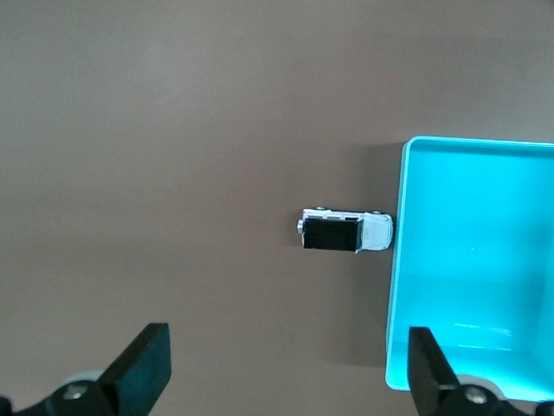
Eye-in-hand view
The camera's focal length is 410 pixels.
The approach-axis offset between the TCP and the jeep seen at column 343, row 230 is thirty-seven centimetres.
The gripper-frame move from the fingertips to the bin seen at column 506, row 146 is twenty-four centimetres to the right, seven centimetres up and thirty-four centimetres forward.
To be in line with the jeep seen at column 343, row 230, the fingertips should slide five centimetres to the right.
